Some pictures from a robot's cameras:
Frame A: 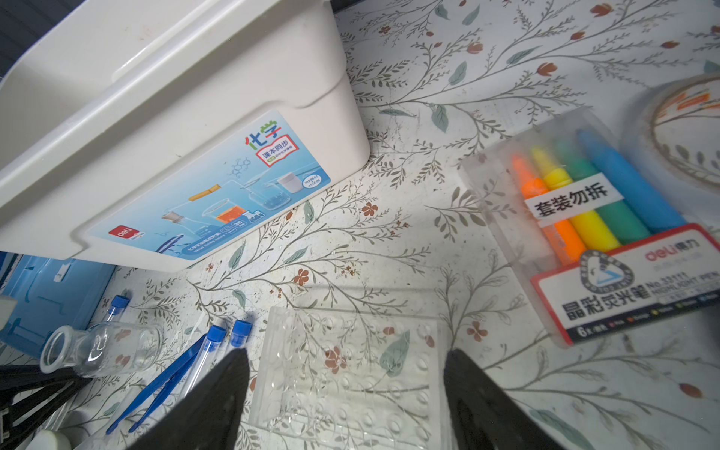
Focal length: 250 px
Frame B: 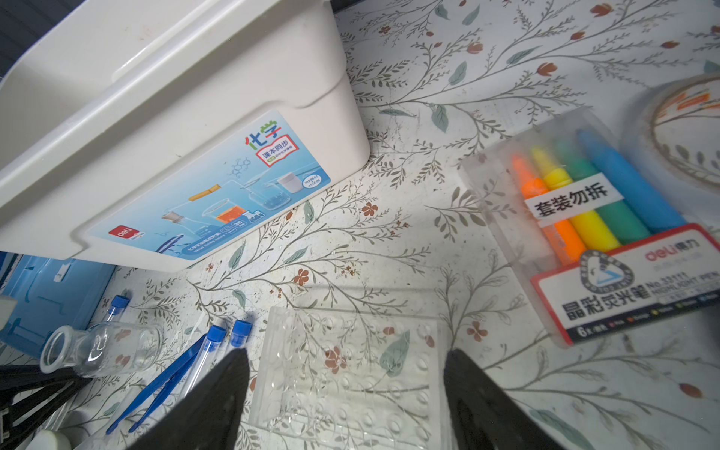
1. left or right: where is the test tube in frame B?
left
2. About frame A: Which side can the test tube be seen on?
left
